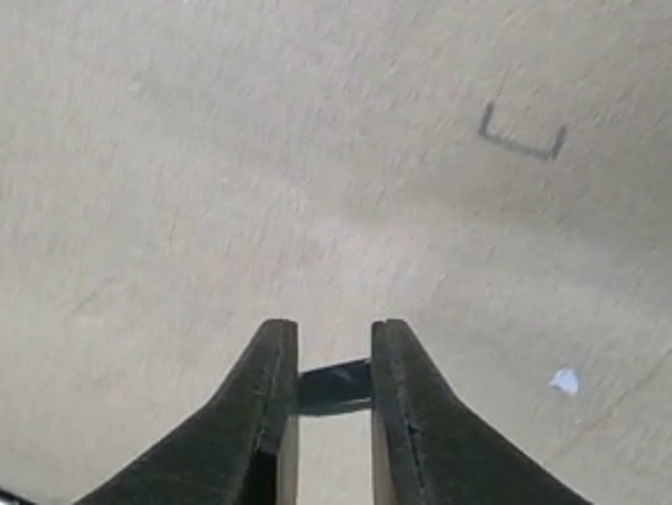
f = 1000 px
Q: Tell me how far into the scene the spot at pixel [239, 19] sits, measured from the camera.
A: 0.163m
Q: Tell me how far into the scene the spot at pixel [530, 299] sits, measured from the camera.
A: 0.177m
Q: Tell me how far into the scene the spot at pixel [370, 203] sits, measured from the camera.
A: 0.175m
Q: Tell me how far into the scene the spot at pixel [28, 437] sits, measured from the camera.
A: 0.232m
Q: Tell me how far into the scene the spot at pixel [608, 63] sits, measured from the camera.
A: 0.151m
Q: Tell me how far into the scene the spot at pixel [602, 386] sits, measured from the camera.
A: 0.183m
